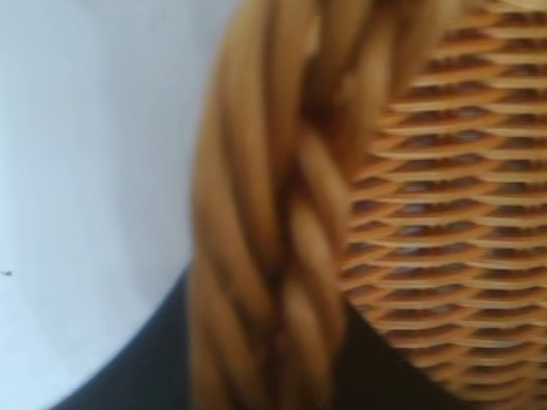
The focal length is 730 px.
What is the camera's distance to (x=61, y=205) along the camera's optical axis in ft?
0.528

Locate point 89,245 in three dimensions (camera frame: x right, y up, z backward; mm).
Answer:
(-42, -9, -166)

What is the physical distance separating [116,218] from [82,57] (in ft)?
0.123

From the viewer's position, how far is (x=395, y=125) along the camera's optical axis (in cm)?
15.1

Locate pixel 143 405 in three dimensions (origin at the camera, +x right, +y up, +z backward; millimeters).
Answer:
(-13, -20, -75)

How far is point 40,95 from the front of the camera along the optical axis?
0.495 ft

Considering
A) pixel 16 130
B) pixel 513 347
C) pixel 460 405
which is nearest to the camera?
pixel 460 405

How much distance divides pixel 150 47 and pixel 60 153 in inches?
1.18

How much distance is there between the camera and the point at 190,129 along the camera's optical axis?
163 mm

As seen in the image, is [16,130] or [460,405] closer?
[460,405]

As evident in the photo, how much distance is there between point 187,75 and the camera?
15.8 cm

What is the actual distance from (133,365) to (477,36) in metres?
0.099

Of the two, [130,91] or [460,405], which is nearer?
[460,405]

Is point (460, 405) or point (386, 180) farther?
point (386, 180)

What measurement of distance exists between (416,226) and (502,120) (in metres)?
0.029

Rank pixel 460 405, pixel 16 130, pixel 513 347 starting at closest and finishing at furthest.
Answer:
pixel 460 405
pixel 16 130
pixel 513 347

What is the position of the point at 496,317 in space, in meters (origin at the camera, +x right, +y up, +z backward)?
(0.053, -0.026, -0.176)

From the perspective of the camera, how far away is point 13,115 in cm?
15.1

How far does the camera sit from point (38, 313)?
0.169 metres

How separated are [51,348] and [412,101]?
10.0 centimetres

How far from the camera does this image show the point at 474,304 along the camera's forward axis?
174mm

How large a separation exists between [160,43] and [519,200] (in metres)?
0.086

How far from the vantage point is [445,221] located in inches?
6.43
